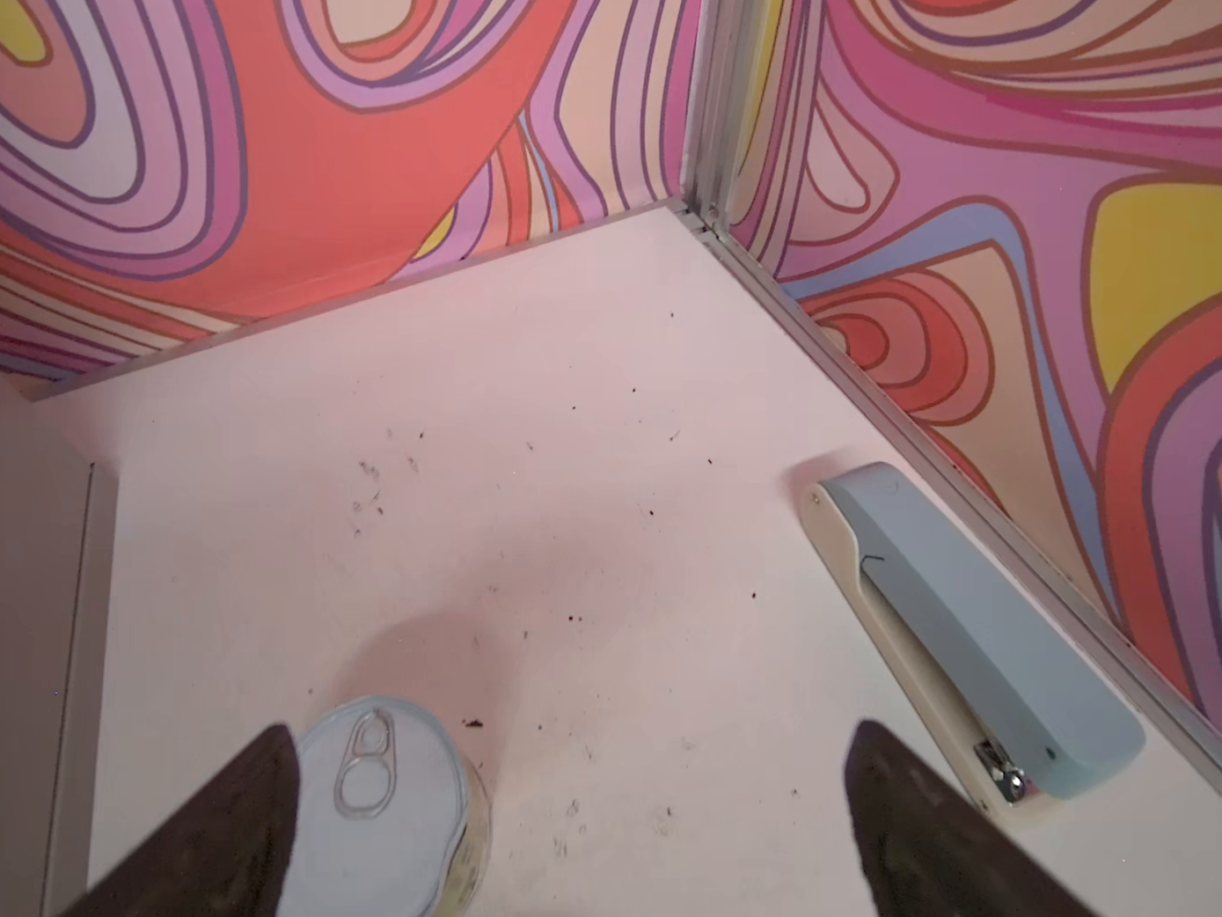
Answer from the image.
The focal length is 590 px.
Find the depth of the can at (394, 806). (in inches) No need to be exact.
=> 8 inches or so.
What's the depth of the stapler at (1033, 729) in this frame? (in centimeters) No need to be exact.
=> 22 centimeters from the camera.
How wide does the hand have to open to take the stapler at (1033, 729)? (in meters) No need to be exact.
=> My estimate is 0.06 meters.
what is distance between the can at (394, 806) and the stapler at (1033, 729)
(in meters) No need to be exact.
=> Estimated: 0.23 meters.
